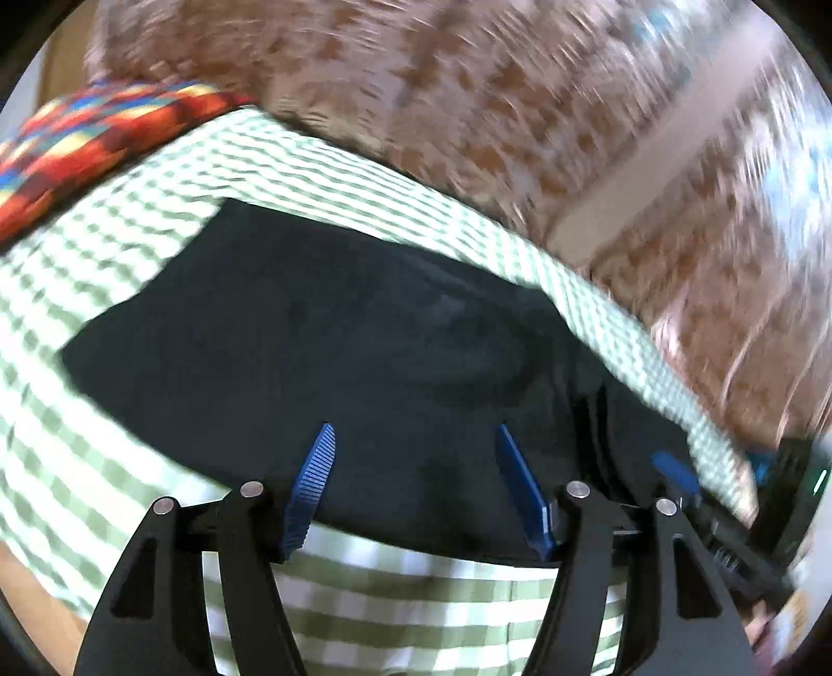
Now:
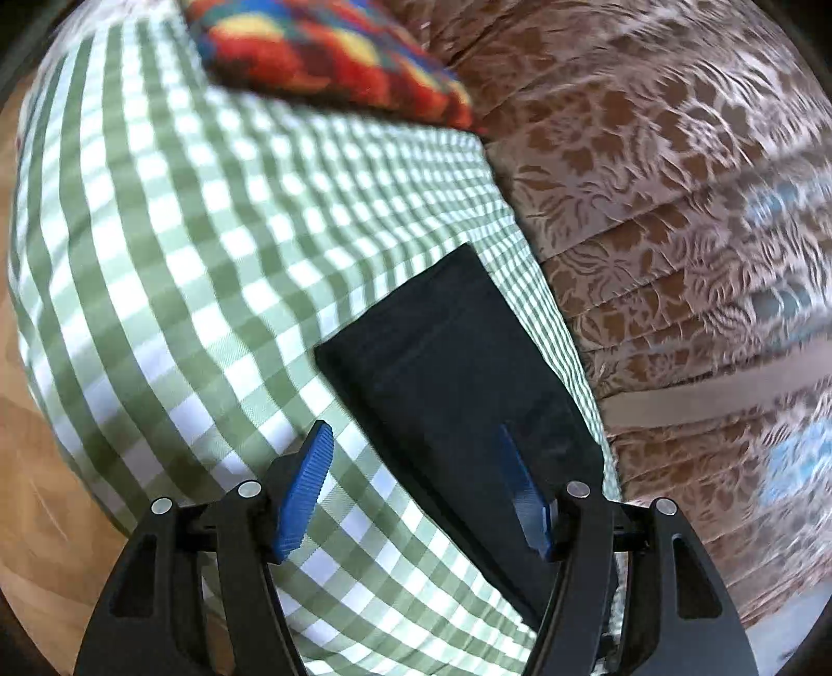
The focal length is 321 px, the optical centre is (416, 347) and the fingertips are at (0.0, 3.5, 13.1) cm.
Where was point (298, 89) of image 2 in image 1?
[37, 214]
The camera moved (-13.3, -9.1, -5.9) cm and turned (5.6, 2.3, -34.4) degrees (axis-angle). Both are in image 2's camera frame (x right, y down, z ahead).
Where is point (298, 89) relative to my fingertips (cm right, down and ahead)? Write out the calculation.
Match in image 1: (37, 214)
Lens distortion: too large to triangulate
Estimated depth ≈ 17.1 cm
Right of the camera ≈ -8.9 cm
Down from the camera ≈ -19.5 cm
Offset = (right, down, depth) − fingertips = (-8.9, -19.5, 17.1) − (0.0, 3.5, 13.1) = (-8.9, -23.0, 4.0) cm
Between the fingers? no
